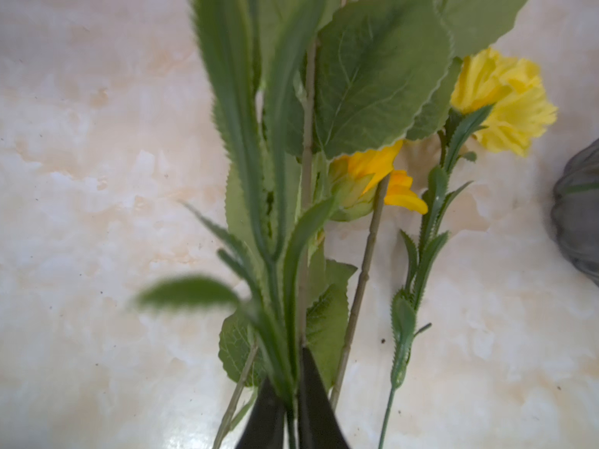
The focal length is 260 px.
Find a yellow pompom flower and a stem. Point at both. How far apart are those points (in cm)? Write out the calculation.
Yellow pompom flower: pixel (500, 80), depth ≈ 13.2 cm
Stem: pixel (385, 181), depth ≈ 12.8 cm
Difference in the image plane ≈ 7.8 cm
Depth difference = 13.2 - 12.8 = 0.4 cm
Distance = √(difference in the image plane² + depth difference²) = √(7.8² + 0.4²) = 7.8 cm
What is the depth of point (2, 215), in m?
0.172
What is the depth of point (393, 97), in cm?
9.0
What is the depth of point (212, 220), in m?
0.174
